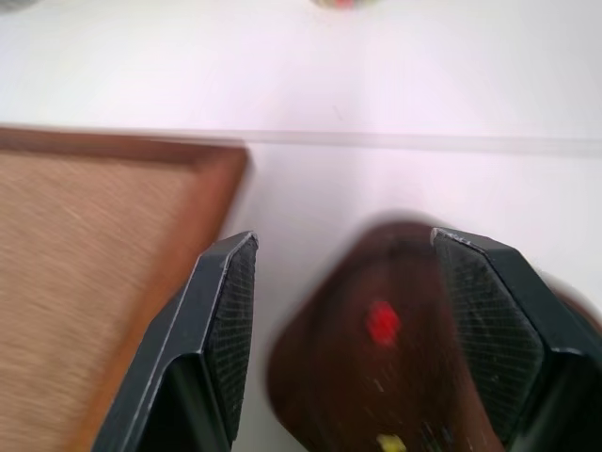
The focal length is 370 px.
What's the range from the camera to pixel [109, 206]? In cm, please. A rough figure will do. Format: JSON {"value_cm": 17}
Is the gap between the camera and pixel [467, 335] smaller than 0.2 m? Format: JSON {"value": true}
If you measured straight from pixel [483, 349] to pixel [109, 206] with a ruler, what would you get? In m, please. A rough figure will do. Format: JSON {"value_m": 0.16}
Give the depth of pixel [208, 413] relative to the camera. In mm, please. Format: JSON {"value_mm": 63}
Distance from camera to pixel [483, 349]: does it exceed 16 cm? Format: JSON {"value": false}
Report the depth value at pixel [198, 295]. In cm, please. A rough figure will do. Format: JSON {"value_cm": 7}
